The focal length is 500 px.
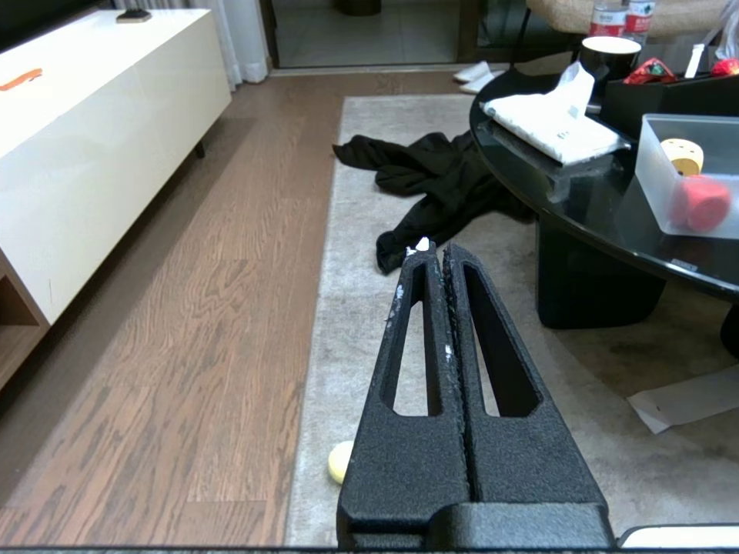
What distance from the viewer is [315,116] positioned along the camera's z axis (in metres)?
2.005

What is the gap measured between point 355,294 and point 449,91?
53.07 inches

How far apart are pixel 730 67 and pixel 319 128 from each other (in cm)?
142.7

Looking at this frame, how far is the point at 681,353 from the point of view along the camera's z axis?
946 mm

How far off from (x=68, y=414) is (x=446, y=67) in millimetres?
2128

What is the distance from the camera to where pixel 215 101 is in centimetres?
171.3

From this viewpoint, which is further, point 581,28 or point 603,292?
point 581,28

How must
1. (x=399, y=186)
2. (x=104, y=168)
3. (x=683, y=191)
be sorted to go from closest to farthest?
(x=683, y=191)
(x=104, y=168)
(x=399, y=186)

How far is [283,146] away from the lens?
1.798 metres

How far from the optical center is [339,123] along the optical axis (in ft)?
6.361

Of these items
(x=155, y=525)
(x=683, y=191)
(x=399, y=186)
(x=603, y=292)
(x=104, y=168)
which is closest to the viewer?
(x=683, y=191)

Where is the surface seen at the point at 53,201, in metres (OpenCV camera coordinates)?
(-0.588, -0.142, 0.969)

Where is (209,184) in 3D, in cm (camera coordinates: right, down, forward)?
(-49.8, -29.1, 160.6)

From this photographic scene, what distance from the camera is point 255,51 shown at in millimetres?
2232

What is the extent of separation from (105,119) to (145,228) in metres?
0.364

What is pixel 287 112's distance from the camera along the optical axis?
2047mm

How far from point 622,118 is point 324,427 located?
69.8cm

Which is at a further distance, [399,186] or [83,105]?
[399,186]

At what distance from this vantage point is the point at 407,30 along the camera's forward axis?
2756mm

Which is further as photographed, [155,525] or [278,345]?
[278,345]

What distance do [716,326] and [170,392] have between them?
1098mm

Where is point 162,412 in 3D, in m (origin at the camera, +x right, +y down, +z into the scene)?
(-0.375, 0.247, 0.933)

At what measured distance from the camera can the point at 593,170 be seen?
26.93 inches
